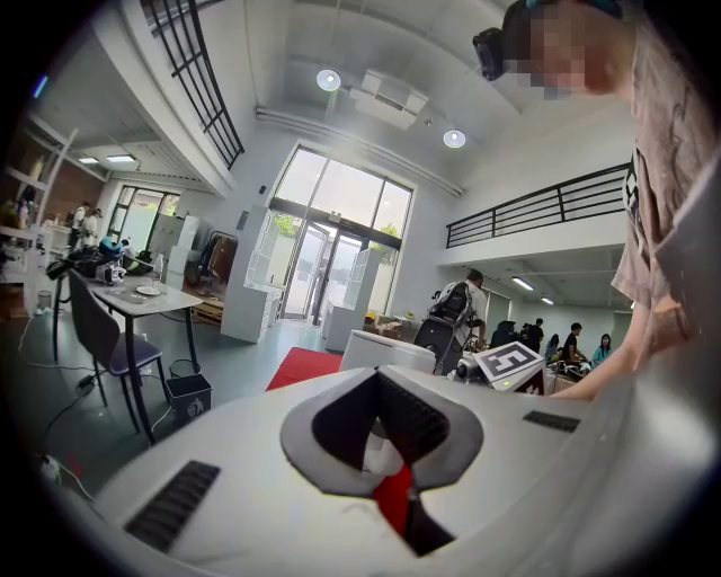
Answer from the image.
How far into the scene is the surface at (340, 243), counting from the camera?
A. 3.67 metres
B. 6.78 metres
Answer: A
Say how far the surface at (453, 243) is from the surface at (410, 193).
A. 3.13 metres
B. 1.75 metres
Answer: B
Out of the surface at (410, 193) and the surface at (341, 322), which one is the farther away?
A. the surface at (410, 193)
B. the surface at (341, 322)
Answer: A
